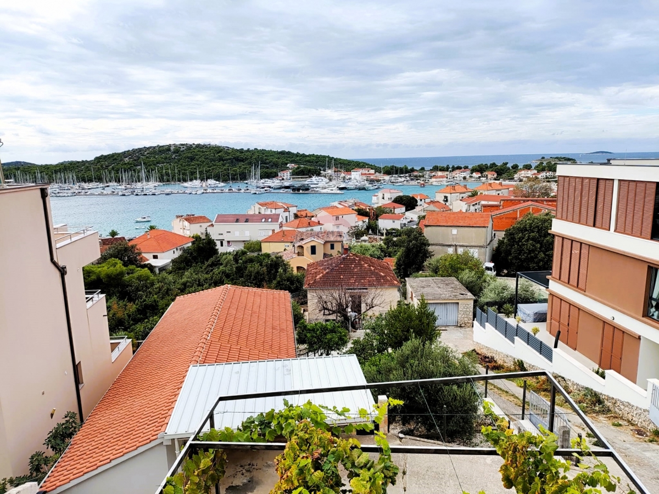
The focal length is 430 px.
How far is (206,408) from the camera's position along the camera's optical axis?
23.6 feet

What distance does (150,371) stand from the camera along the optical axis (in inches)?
429

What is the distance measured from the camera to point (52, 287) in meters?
9.40

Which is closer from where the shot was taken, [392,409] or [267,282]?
[392,409]

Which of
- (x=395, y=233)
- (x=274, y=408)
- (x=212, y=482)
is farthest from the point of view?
(x=395, y=233)

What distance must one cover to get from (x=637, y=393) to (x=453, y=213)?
27.6 meters

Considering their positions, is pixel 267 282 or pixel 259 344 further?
pixel 267 282

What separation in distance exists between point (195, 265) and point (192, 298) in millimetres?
25544

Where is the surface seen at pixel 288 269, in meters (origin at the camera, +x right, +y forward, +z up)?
(-3.19, 33.69, -1.73)

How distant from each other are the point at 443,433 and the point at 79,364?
870 centimetres

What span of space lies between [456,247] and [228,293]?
25.0 m

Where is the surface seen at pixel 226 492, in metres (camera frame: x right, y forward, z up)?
(-1.32, 5.52, -3.14)

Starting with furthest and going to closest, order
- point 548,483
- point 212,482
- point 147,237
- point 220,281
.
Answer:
point 147,237 → point 220,281 → point 212,482 → point 548,483

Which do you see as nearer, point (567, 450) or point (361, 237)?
point (567, 450)

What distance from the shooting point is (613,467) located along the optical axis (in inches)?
305

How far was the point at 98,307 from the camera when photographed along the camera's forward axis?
12.4m

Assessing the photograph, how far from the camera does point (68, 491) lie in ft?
23.6

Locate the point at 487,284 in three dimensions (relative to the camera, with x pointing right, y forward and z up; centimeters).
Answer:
(927, 2538, -221)

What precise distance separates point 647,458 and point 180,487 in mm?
9815

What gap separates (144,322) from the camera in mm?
19406

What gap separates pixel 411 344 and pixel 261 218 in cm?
5884

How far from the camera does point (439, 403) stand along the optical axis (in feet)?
30.8

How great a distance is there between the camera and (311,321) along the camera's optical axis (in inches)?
977
